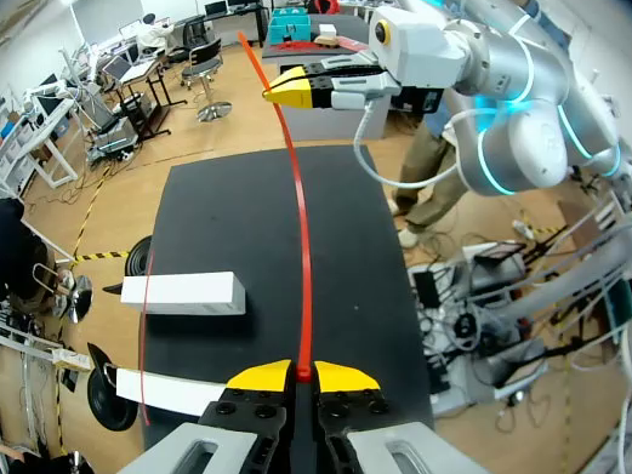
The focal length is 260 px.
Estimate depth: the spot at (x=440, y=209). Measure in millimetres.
approx. 1247 mm

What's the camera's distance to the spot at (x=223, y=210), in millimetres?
approx. 695 mm

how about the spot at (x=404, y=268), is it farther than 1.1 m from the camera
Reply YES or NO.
NO

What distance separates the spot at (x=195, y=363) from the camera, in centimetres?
approx. 48.5 cm

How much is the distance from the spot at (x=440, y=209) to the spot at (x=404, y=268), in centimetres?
approx. 80.3 cm

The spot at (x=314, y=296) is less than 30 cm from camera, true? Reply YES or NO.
NO

